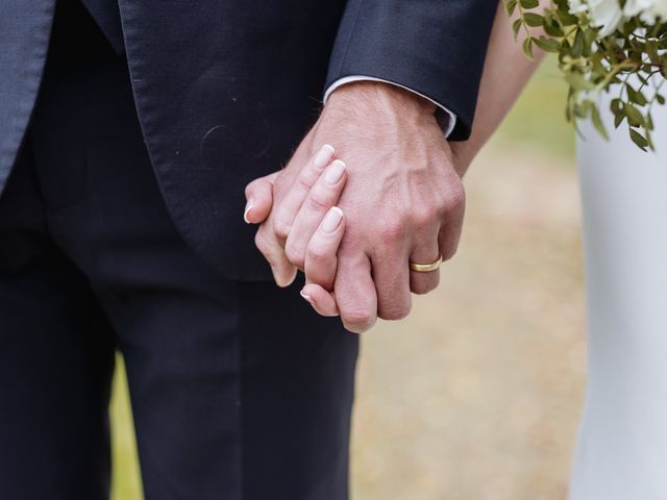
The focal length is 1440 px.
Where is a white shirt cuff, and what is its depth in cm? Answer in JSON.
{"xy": [371, 78], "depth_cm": 89.1}
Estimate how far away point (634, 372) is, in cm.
94.9
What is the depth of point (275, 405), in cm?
104.3
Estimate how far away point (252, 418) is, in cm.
103.9
